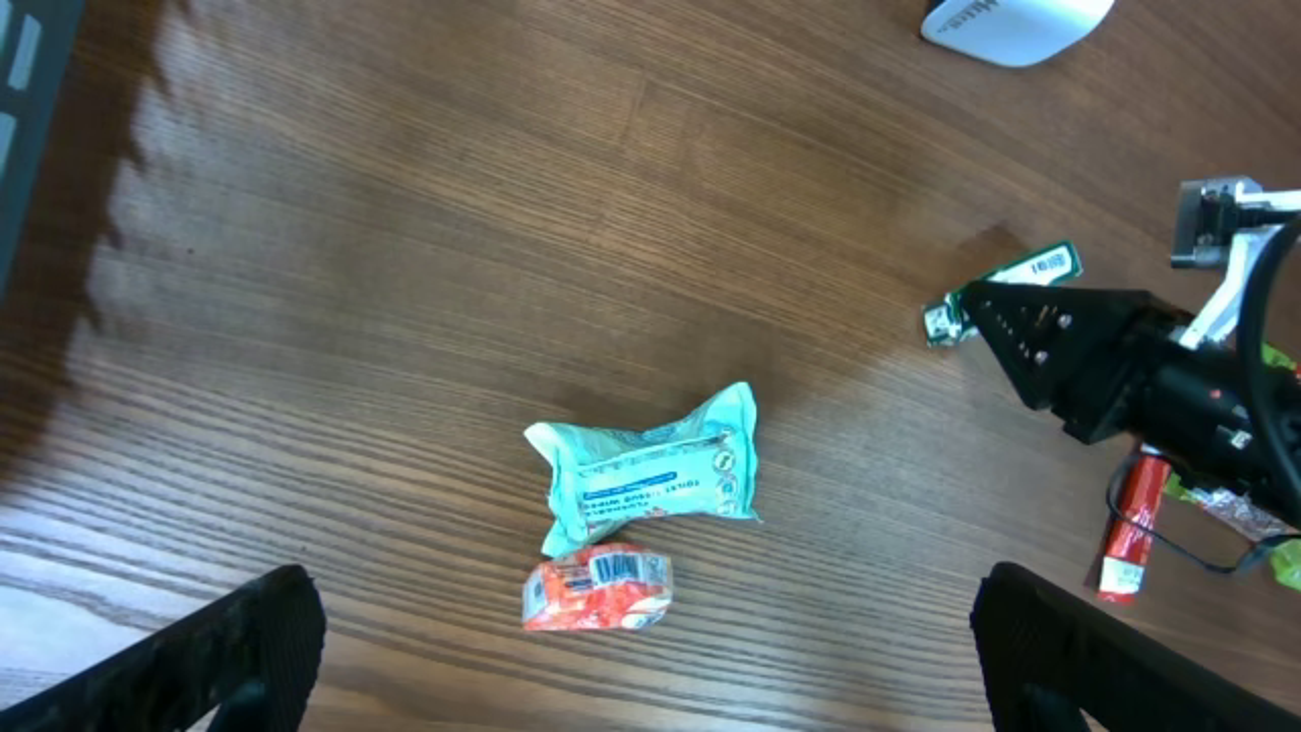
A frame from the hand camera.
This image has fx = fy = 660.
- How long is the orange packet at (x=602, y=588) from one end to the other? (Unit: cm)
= 7.4
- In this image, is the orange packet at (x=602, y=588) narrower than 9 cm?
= yes
